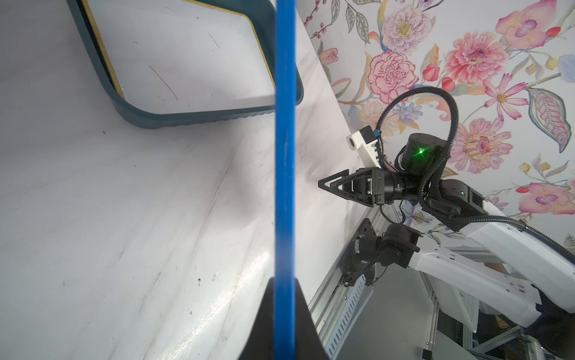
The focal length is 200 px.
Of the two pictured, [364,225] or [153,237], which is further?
[364,225]

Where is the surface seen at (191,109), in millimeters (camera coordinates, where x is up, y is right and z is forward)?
(105, -157, 338)

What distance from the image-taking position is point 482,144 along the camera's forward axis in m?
0.561

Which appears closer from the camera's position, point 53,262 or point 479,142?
point 53,262

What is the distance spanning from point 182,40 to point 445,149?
1.602 feet

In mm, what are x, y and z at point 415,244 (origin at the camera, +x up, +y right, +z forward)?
(-145, 296, 455)

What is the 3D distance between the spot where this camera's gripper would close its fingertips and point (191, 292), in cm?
25.6

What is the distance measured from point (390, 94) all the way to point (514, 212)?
1.560 feet

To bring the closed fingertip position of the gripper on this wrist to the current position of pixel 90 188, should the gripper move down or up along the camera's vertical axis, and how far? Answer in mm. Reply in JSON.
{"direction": "up", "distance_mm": 36}

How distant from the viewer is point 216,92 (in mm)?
375

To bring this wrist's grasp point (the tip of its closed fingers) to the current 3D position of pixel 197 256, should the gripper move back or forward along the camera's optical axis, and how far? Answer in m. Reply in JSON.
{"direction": "forward", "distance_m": 0.206}

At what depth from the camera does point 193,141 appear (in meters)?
0.332

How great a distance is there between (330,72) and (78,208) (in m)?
0.758

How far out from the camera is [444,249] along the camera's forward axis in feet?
1.443

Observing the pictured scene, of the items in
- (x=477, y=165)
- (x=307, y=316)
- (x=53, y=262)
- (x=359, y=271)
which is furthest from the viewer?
(x=477, y=165)

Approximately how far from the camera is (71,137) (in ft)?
0.786

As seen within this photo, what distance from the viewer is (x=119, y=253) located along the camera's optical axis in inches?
9.70

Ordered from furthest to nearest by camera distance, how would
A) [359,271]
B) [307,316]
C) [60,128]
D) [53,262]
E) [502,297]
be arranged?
1. [359,271]
2. [502,297]
3. [60,128]
4. [53,262]
5. [307,316]

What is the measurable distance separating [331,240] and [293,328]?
0.473m

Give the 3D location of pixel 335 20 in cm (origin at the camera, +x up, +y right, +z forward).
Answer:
(48.0, 16.6, 66.5)

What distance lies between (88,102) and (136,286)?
0.226 metres

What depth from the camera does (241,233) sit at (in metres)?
0.354

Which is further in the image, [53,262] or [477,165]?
[477,165]

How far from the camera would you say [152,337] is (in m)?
0.250

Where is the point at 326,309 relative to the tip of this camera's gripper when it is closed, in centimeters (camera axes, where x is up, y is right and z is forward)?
(-22.8, 9.2, 35.2)

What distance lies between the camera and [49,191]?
0.220 m

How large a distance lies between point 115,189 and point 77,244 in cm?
6.6
